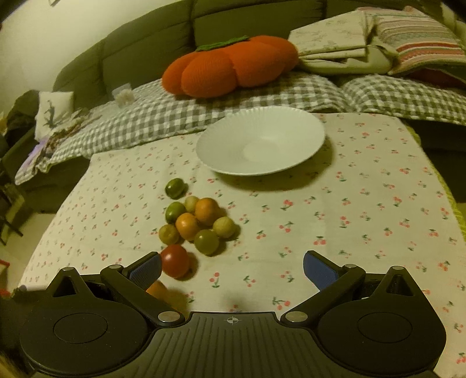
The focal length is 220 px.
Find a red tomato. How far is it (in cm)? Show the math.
Pixel: (175, 261)
Edge pixels: (173, 244), (177, 278)
Apparent span = sqrt((177 - 173)**2 + (278 - 244)**2) = 34 px
True span ~ 3.9 cm
Distance from the camera = focal length * true span / apparent span = 220 * 3.9 / 34 = 25.2 cm
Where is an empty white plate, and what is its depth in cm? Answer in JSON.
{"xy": [261, 145], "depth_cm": 37.4}
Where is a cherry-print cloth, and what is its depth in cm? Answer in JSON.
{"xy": [364, 218], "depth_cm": 22.9}
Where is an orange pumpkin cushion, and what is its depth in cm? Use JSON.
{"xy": [230, 67], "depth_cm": 39.7}
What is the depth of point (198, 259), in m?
0.252
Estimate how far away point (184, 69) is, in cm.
42.5
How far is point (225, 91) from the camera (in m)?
0.435
